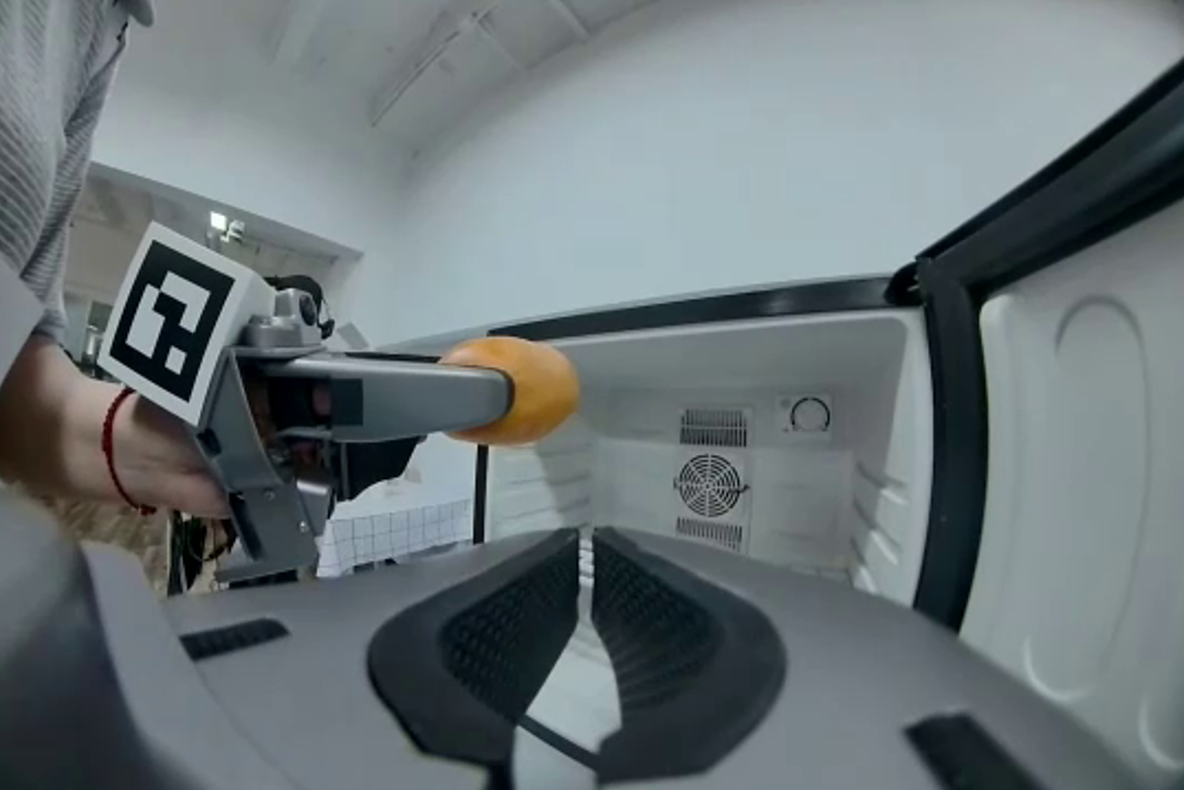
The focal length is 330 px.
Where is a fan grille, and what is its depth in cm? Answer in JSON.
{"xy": [709, 485], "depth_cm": 40.5}
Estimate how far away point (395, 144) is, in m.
2.31
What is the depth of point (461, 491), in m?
1.33
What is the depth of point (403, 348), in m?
1.91
